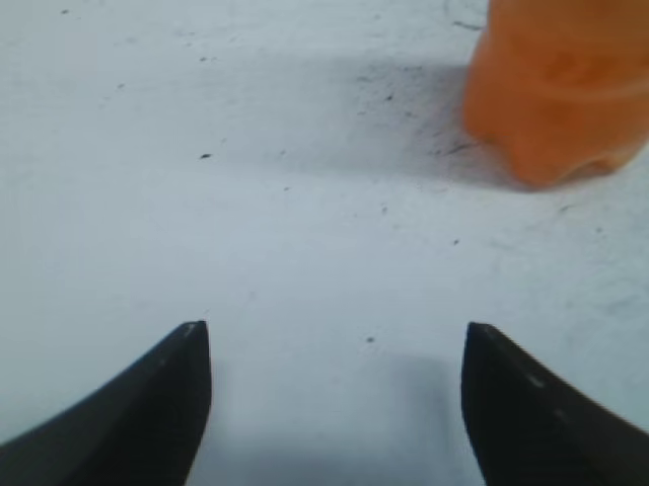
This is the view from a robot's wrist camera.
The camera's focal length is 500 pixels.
- Nearer to camera: the spot at pixel <269, 175>, or the spot at pixel <598, 288>? Format: JSON
- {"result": "spot at pixel <598, 288>"}
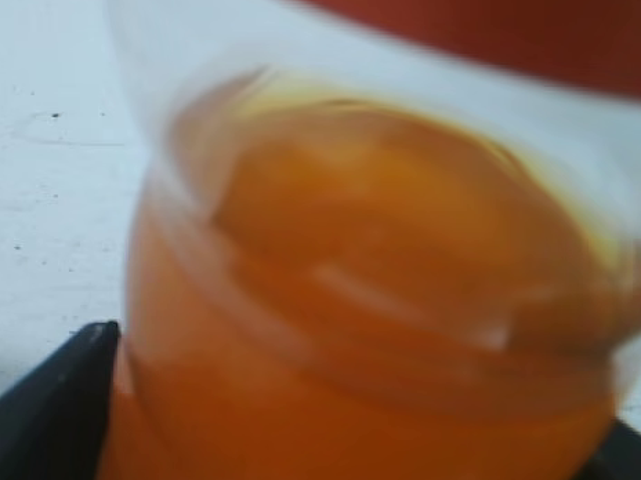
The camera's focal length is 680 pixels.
- Nearer to camera: the spot at pixel <111, 435>, or the spot at pixel <37, 235>? Format: JSON
- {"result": "spot at pixel <111, 435>"}
